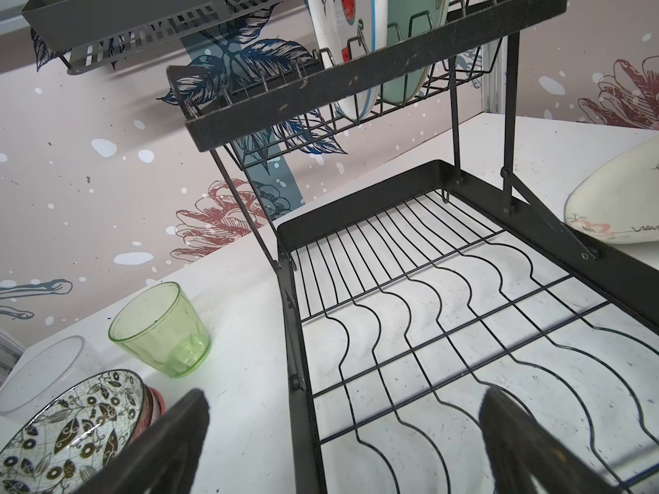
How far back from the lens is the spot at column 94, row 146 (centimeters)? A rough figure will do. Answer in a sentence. The range from the camera to the spot at column 94, row 146 is 50 centimeters.
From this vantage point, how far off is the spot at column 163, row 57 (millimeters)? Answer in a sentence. In camera coordinates, the spot at column 163, row 57 has a depth of 482 millimeters.
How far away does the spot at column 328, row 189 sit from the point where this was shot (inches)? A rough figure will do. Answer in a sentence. The camera is separated from the spot at column 328, row 189 by 27 inches.
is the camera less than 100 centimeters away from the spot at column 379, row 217 yes
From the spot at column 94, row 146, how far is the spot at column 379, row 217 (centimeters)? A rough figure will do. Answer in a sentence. In the real scene, the spot at column 94, row 146 and the spot at column 379, row 217 are separated by 51 centimeters, point to point.
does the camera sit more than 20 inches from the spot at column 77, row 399 no
